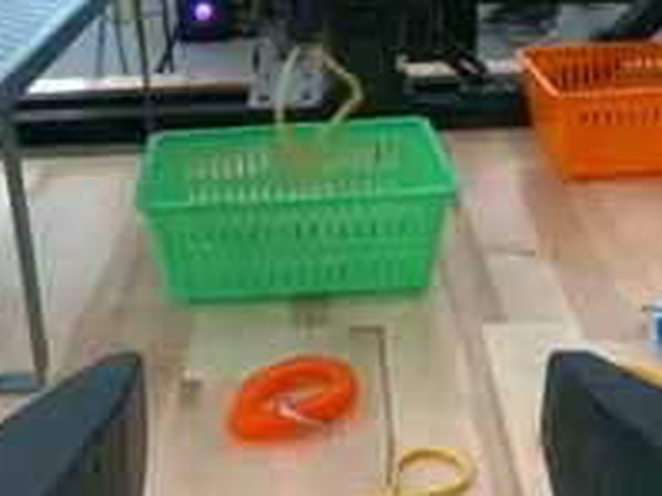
Estimate how far from the lens pixel (108, 148) is.
Answer: 29.2 inches from the camera.
Checking: how far is pixel (294, 84) from my camera right now?
Answer: 29.6 inches.
Can you measure pixel (294, 84) to pixel (430, 477)?
Answer: Best guess: 16.4 inches.
How far off is pixel (18, 437) from whoever took this picture?
Answer: Looks like 3.2 inches.
What is the depth value of pixel (417, 21)?
Answer: Approximately 29.1 inches.
